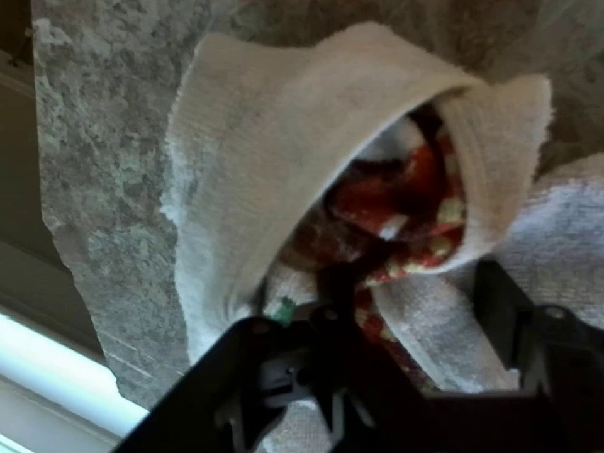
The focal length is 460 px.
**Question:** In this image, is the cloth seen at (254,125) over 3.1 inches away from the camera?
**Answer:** yes

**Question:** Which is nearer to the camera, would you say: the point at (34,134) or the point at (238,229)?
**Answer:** Between the point at (34,134) and the point at (238,229), the one more in the foreground is the point at (238,229).

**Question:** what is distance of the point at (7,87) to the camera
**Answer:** From the lens, the point at (7,87) is about 32 inches away.

